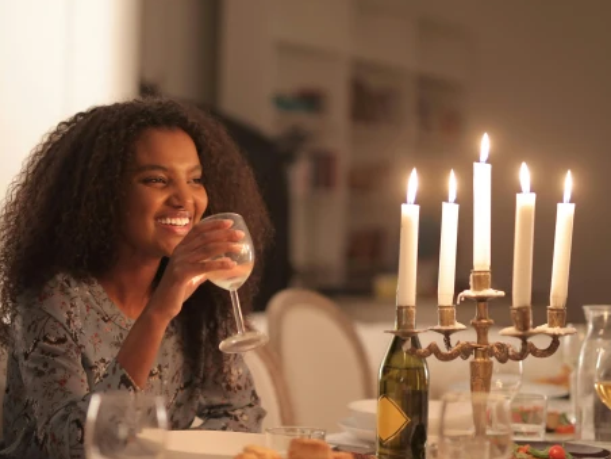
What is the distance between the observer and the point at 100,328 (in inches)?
79.3

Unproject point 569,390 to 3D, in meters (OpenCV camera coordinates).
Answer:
(0.60, 0.37, 2.81)

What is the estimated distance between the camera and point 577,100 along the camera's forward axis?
939 cm

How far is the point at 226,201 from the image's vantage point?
2.28 m

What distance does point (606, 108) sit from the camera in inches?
369

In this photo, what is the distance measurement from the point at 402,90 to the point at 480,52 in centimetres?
114

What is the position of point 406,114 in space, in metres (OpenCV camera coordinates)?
(0.70, -0.80, 8.56)

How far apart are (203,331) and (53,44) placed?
8.68 feet

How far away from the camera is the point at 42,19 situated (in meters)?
4.56

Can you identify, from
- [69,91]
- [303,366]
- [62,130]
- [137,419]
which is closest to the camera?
[137,419]

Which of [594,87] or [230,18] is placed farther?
[594,87]

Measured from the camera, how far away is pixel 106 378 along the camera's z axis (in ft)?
5.95

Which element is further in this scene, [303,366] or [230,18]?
[230,18]

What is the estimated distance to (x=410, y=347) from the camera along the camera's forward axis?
1.73 meters

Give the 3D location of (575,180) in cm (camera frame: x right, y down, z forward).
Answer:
(203, -37, 927)

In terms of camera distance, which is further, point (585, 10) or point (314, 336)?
point (585, 10)

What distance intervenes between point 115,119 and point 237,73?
4.87 m

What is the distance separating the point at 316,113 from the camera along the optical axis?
24.5 ft

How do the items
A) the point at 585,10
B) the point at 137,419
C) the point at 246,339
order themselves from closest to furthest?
the point at 137,419 → the point at 246,339 → the point at 585,10

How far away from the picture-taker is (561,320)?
1646mm

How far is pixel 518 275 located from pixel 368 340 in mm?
3332

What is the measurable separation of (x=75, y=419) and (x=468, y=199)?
8100 millimetres

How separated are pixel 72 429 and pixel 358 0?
6559mm
